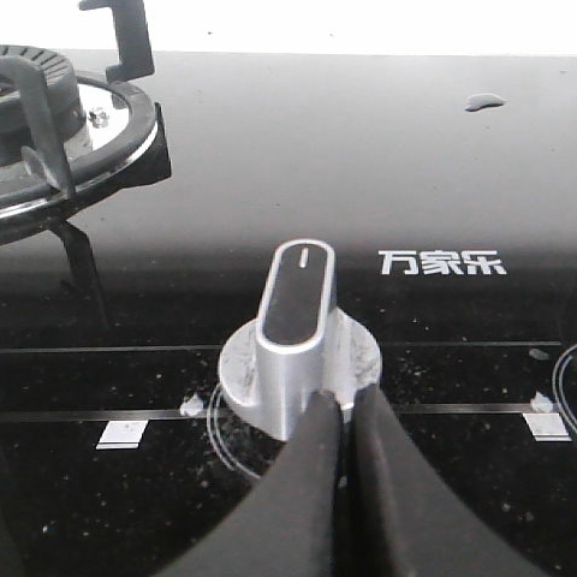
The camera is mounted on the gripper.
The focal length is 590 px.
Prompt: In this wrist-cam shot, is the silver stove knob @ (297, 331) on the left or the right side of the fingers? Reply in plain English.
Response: To bring the tool in line with the silver stove knob @ (297, 331), nudge it left.

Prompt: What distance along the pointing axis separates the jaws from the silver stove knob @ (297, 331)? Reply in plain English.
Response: The approach depth from the fingertips to the silver stove knob @ (297, 331) is about 2.1 cm.

